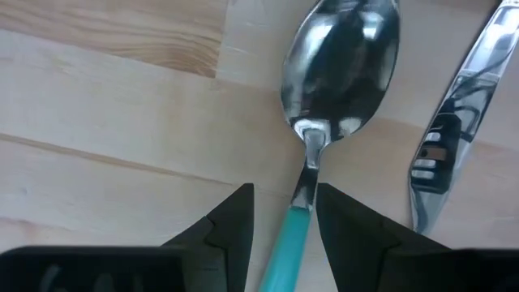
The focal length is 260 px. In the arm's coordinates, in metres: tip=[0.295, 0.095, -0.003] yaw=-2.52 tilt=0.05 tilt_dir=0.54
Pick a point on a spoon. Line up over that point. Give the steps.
Spoon: at (341, 57)
Where the gripper would land: (285, 183)
Error right in the picture ≈ 0.017 m
Error up in the picture ≈ 0.053 m
Picture right, in the arm's axes = (cos(yaw), sin(yaw)) = (cos(-2.52), sin(-2.52)) = (-0.813, -0.582)
Picture up, in the arm's axes = (-sin(yaw), cos(yaw)) = (0.582, -0.813)
Move = error right × picture right + error up × picture up = 0.017 × (-0.813, -0.582) + 0.053 × (0.582, -0.813) = (0.017, -0.053) m
Goal = tip + move = (0.295, 0.095) + (0.017, -0.053) = (0.312, 0.042) m
Distance to move = √(0.017² + (-0.053)²) = 0.056 m
Lined up already (within 0.02 m)? 0.056 ≥ 0.02, so no
